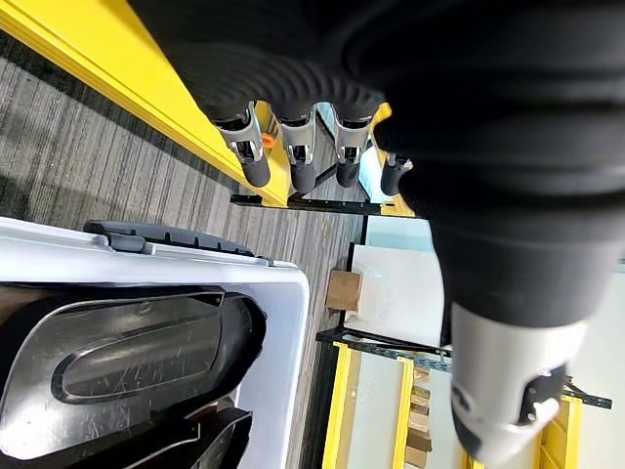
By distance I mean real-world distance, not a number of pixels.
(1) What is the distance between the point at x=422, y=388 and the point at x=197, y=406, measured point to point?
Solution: Roughly 137.0cm.
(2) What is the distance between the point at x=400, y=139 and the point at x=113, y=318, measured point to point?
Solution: Roughly 28.2cm.
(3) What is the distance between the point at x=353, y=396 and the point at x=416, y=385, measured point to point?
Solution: Roughly 31.0cm.
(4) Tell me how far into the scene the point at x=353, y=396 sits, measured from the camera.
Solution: Roughly 149.4cm.
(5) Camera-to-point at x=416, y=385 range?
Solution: Roughly 147.9cm.
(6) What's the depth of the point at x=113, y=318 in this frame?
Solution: Roughly 25.6cm.
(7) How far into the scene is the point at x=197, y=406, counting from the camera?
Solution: Roughly 34.2cm.
